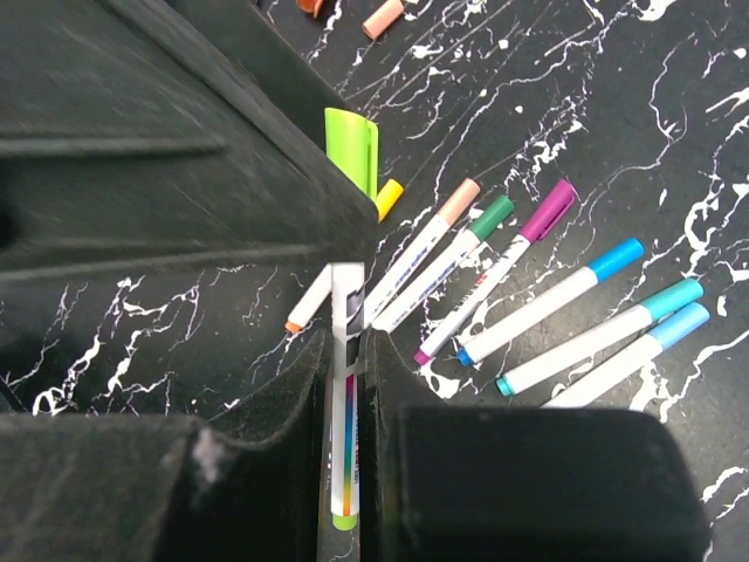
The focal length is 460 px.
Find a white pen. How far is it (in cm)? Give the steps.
Pixel: (559, 199)
Edges: (421, 364), (571, 186)
Size in pixels = sqrt((571 - 421)**2 + (364 - 186)**2) = 233 px
True size ~ 14.0 cm
Depth = focal length * true size / size in pixels = 460 * 14.0 / 233 = 27.6 cm
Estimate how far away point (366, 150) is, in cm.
12.9
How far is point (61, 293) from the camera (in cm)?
38.4
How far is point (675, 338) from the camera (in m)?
0.249
